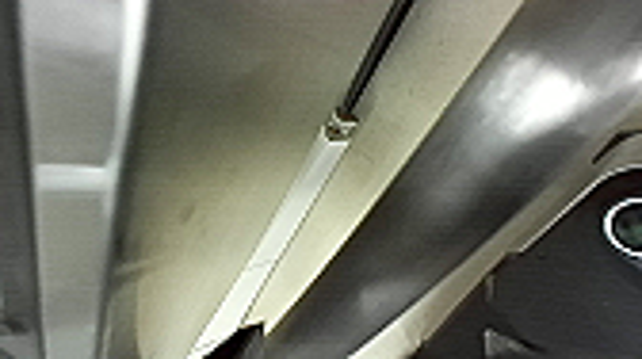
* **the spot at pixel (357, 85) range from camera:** 29in
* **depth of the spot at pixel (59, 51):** 6in
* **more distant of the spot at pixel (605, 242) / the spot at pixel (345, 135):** the spot at pixel (345, 135)
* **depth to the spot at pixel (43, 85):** 7in
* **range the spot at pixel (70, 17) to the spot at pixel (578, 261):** 17in
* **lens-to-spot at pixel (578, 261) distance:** 13in
